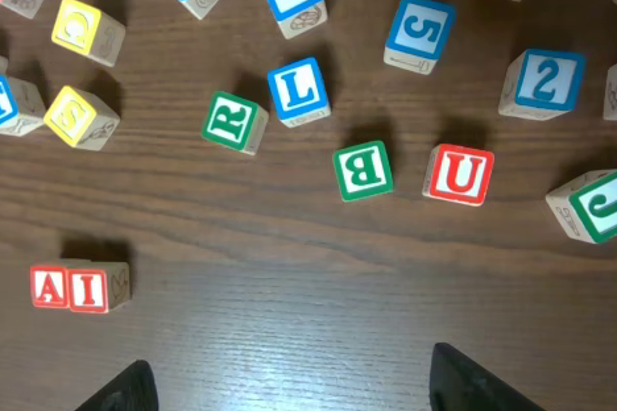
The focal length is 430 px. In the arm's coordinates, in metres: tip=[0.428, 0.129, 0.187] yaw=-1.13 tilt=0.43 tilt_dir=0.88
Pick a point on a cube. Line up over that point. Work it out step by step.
Cube: at (597, 206)
Where the gripper would land: (336, 271)
Gap right in the picture: about 0.139 m
Gap up in the picture: about 0.043 m
Picture right, in the arm's axes = (cos(yaw), sin(yaw)) = (cos(-1.13), sin(-1.13)) = (0.427, -0.904)
Picture up, in the arm's axes = (-sin(yaw), cos(yaw)) = (0.904, 0.427)
Move = gap right * picture right + gap up * picture up = 0.139 * (0.427, -0.904) + 0.043 * (0.904, 0.427) = (0.098, -0.107) m
Goal = tip + move = (0.428, 0.129) + (0.098, -0.107) = (0.526, 0.022) m
Distance to move = sqrt(0.098^2 + (-0.107)^2) = 0.145 m
Lined up to begin with (within 0.02 m)? 0.145 >= 0.02, so no
